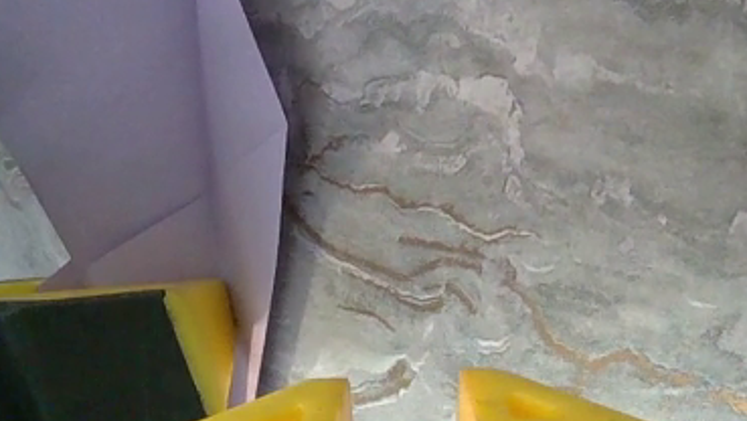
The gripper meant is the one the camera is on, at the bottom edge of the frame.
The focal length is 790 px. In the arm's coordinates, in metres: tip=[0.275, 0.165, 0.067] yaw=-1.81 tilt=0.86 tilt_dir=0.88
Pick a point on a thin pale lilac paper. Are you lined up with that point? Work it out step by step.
Thin pale lilac paper: at (104, 39)
Going straight down, the gripper lands at: (637, 299)
Offset right in the picture ≈ -0.138 m
Offset up in the picture ≈ 0.043 m
Picture right, in the arm's axes = (cos(yaw), sin(yaw)) = (cos(-1.81), sin(-1.81)) = (-0.237, -0.972)
Picture up, in the arm's axes = (-sin(yaw), cos(yaw)) = (0.972, -0.237)
Move = offset right × picture right + offset up × picture up = -0.138 × (-0.237, -0.972) + 0.043 × (0.972, -0.237) = (0.075, 0.124) m
Goal = tip + move = (0.275, 0.165) + (0.075, 0.124) = (0.350, 0.289) m
Length of the move = √(0.075² + 0.124²) = 0.145 m
Lined up (within 0.02 m)? 0.145 ≥ 0.02, so no
